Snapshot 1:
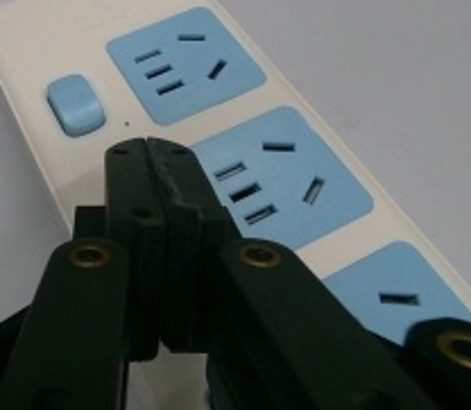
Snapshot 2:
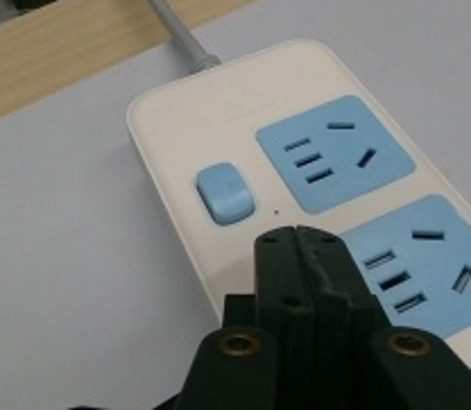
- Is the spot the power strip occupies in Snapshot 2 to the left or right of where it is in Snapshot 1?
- right
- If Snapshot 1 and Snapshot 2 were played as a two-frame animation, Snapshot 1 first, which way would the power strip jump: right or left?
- right
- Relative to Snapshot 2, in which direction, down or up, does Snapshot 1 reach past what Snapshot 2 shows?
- down
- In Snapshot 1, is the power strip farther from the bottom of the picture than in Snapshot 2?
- yes
